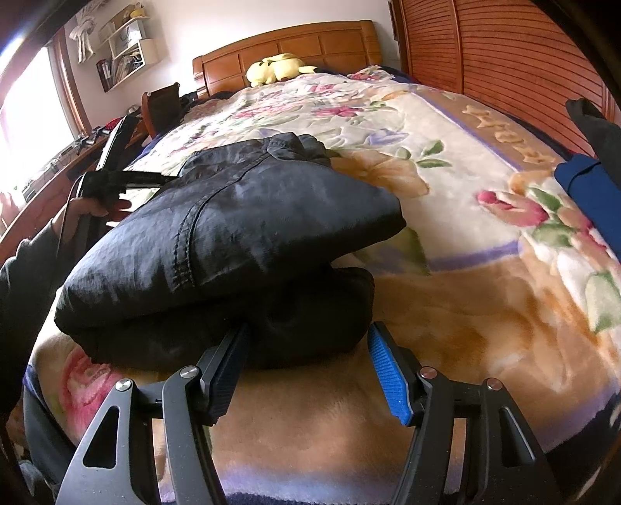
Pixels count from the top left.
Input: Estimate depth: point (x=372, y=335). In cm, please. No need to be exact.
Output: 11
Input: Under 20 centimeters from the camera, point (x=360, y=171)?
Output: No.
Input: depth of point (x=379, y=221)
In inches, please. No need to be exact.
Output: 4
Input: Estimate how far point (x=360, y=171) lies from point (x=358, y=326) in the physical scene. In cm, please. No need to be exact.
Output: 24
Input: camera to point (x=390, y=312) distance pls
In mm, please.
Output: 156
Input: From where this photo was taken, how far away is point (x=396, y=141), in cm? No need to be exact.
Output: 36
